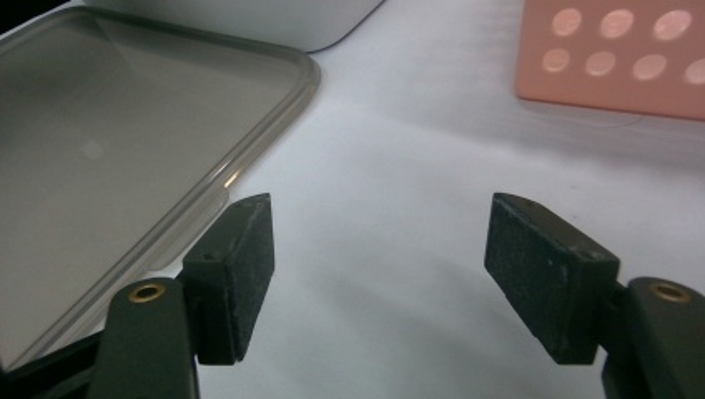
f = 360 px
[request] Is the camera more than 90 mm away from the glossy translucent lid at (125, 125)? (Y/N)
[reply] Y
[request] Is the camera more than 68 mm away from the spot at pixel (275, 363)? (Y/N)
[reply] Y
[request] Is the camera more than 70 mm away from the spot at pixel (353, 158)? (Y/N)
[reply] Y
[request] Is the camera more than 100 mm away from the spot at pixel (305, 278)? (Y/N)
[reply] Y
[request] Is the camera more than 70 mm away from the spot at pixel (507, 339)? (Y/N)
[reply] Y
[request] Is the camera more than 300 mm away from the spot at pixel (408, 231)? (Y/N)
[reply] N
